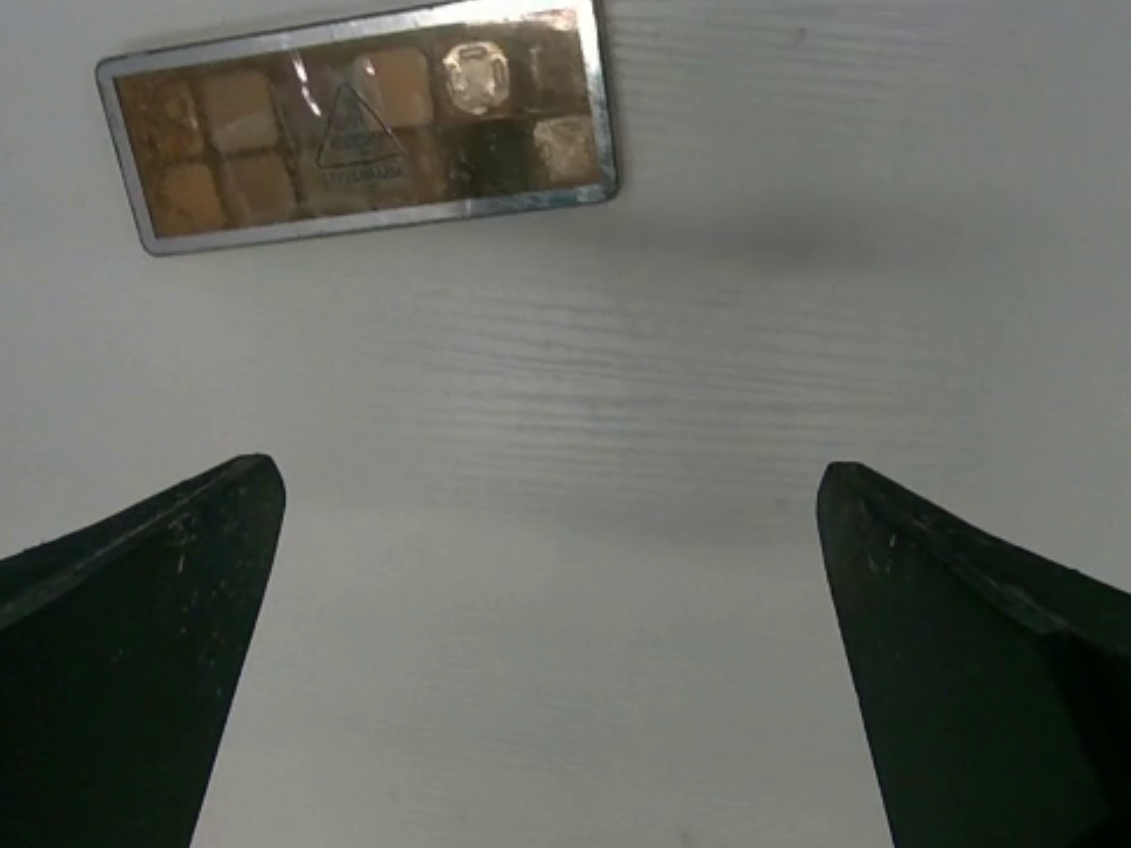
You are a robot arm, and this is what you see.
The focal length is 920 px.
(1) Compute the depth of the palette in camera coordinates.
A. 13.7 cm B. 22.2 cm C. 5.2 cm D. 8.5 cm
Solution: B.
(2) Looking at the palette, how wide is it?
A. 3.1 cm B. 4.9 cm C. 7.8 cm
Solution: B.
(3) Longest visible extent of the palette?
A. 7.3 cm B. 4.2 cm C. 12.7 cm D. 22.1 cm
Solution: C.
